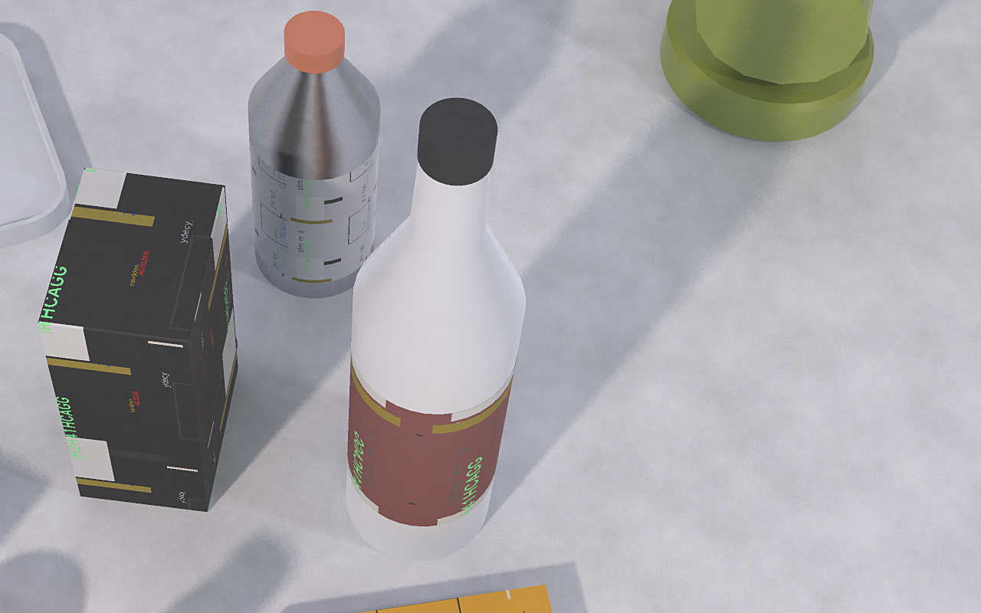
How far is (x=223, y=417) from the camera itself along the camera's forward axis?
2.881 feet

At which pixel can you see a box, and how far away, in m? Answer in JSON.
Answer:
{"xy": [143, 337], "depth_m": 0.729}

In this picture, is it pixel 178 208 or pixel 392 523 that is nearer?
pixel 178 208

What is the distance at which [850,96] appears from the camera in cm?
103.0

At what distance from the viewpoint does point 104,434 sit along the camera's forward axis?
804mm

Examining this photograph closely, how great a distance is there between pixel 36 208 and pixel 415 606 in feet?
1.10

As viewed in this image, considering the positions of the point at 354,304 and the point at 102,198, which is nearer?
the point at 354,304

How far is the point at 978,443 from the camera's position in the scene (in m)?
0.93

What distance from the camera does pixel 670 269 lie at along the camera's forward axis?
0.98m

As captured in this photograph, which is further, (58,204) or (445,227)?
(58,204)

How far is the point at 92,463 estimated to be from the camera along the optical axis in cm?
83.1

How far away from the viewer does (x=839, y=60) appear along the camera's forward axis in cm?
98.1

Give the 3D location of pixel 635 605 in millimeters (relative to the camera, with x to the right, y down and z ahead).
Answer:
(75, 154, 855)

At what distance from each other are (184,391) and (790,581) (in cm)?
33.4

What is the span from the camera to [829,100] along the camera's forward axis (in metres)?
1.02

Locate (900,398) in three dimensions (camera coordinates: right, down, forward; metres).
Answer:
(0.233, 0.052, 0.942)

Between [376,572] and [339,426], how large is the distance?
88 millimetres

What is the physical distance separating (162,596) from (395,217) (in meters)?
0.27
